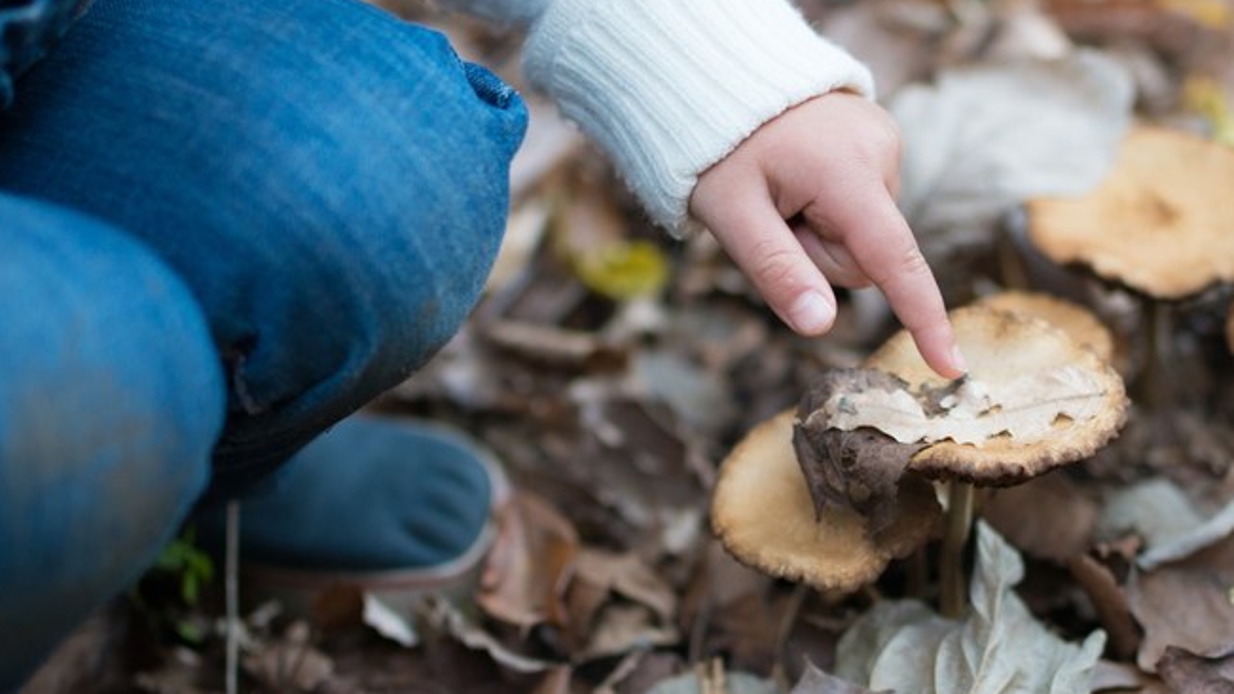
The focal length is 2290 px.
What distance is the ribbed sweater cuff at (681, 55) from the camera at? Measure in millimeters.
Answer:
About 554mm.
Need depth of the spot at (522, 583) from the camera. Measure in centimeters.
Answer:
About 65.2cm.
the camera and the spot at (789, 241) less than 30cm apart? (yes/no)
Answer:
No.
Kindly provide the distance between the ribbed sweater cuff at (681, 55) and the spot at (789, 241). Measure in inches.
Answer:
About 2.1in.
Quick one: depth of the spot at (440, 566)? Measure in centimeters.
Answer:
About 65.2cm.
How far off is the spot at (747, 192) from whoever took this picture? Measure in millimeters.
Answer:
About 551mm.
